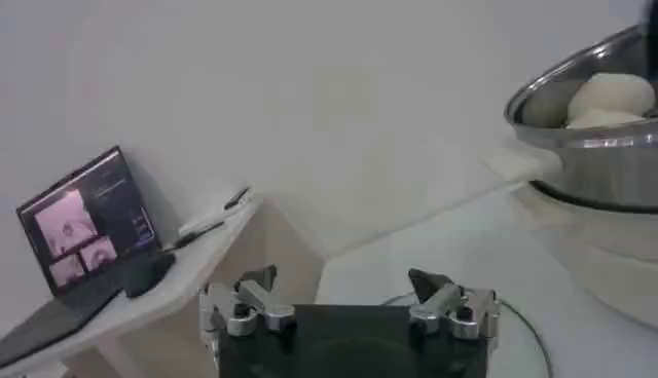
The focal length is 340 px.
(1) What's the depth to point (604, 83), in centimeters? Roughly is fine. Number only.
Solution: 39
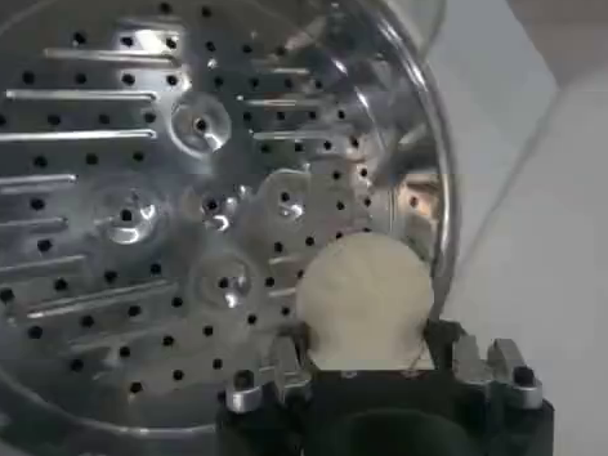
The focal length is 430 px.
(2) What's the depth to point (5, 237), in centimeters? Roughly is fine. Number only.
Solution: 25
